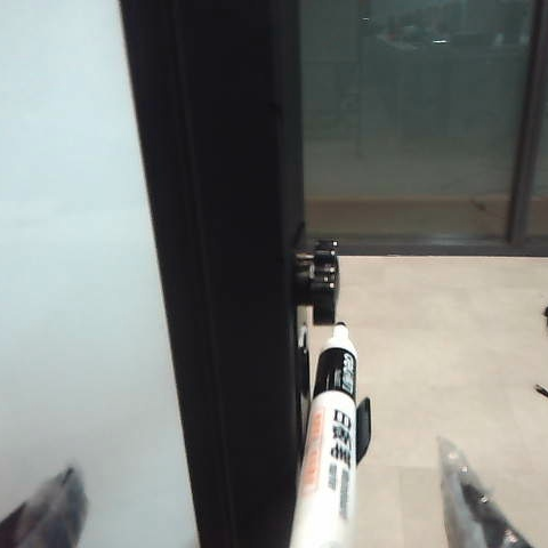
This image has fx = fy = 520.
1. left or right to line up w/ the whiteboard at (40, 230)?
A: left
B: right
A
2. For the next grasp on the pen at (327, 458), shift left or shift right?
A: right
B: left
A
3. From the fingertips, how far forward (along the gripper axis) is the whiteboard at (40, 230)?
A: 0.04 m
B: 0.06 m
B
4. Check the wrist cam and decide if the hand goes up or down to aim at the whiteboard at (40, 230).
A: down
B: up
B
5. What's the forward offset of the pen at (327, 458) from the fingertips along the tool axis?
A: 0.02 m
B: 0.03 m
B
